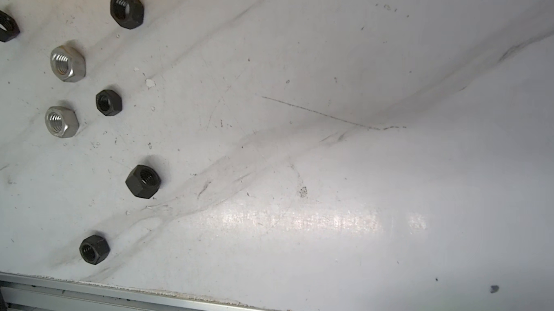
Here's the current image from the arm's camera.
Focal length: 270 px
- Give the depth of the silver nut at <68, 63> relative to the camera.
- I'd say 8.8 inches.
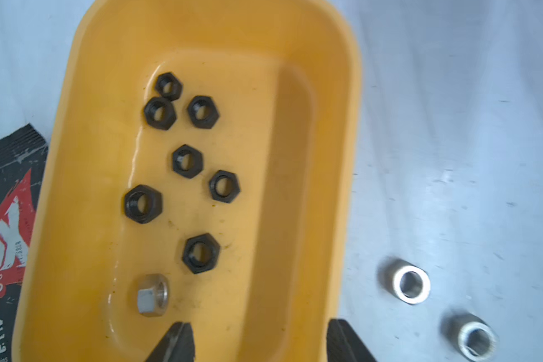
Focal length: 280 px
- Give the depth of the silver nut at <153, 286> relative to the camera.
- I'd say 7.4 inches.
